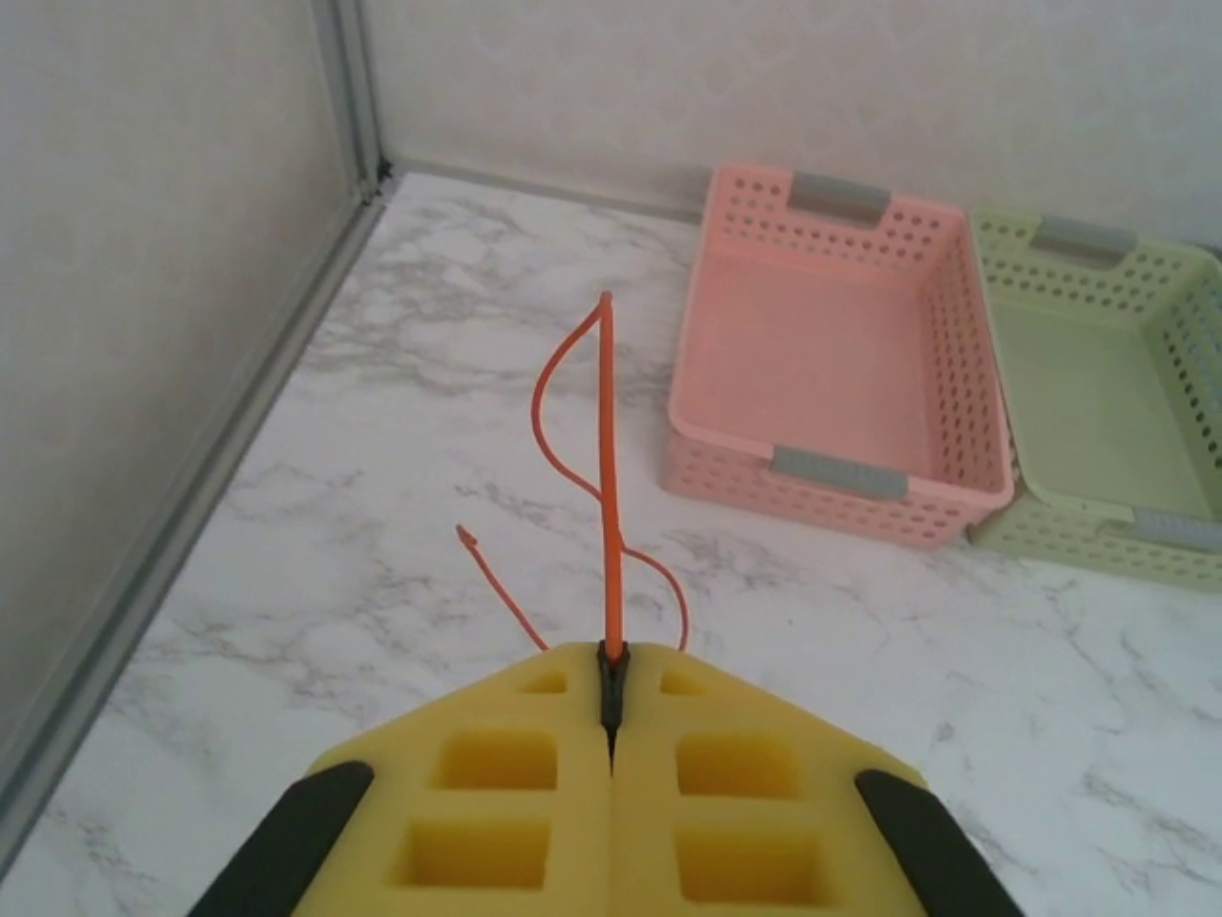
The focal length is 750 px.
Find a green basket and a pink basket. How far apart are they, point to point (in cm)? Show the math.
Green basket: pixel (1104, 316), depth ~ 64.9 cm
Pink basket: pixel (837, 392), depth ~ 57.4 cm
Difference across the image ~ 27.1 cm
Depth difference = 64.9 - 57.4 = 7.5 cm
Total distance = sqrt(difference across the image**2 + depth difference**2) = sqrt(27.1**2 + 7.5**2) = 28.1 cm
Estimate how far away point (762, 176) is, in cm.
60.3
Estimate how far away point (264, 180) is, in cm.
57.0
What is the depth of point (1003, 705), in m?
0.45
